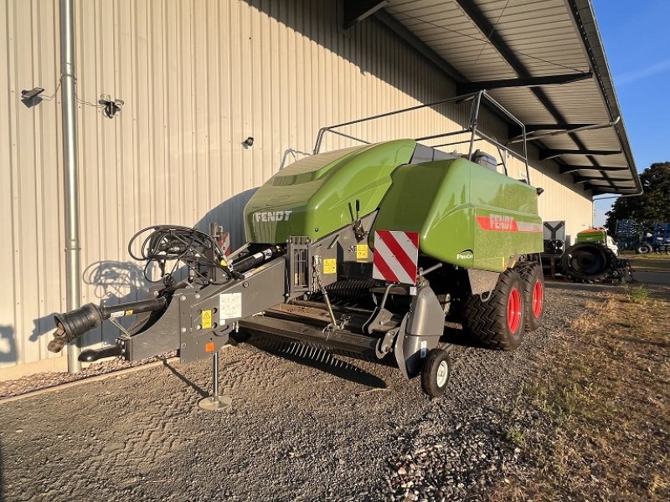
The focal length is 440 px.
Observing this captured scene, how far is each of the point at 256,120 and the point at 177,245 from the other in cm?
359

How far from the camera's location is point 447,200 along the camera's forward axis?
152 inches

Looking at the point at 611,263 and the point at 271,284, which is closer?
the point at 271,284

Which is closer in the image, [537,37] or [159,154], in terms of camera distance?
[159,154]

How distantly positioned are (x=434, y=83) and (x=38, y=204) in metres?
9.14

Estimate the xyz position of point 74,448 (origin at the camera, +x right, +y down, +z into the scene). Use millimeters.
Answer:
(-1725, 1310, 2904)

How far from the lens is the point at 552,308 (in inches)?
316

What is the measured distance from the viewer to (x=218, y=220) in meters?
5.86

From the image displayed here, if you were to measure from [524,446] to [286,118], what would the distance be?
5.50 metres

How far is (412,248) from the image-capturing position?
3561mm

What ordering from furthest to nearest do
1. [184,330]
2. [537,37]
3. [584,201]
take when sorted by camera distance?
1. [584,201]
2. [537,37]
3. [184,330]

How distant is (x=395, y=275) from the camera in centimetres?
364

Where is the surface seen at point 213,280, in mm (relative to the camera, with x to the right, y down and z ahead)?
(-875, 213, 3152)

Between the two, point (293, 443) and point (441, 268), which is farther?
point (441, 268)

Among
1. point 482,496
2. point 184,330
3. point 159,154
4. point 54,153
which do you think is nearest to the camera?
point 482,496

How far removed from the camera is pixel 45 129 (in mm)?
4238

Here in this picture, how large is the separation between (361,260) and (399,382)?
3.84 ft

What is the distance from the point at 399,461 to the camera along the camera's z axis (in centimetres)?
273

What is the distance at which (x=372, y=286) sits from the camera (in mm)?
4230

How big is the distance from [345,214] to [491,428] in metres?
2.05

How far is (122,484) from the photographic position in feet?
8.27

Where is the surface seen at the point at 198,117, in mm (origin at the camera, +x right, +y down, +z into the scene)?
(-1729, -1698, 5582)

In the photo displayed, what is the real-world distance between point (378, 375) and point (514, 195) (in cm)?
274
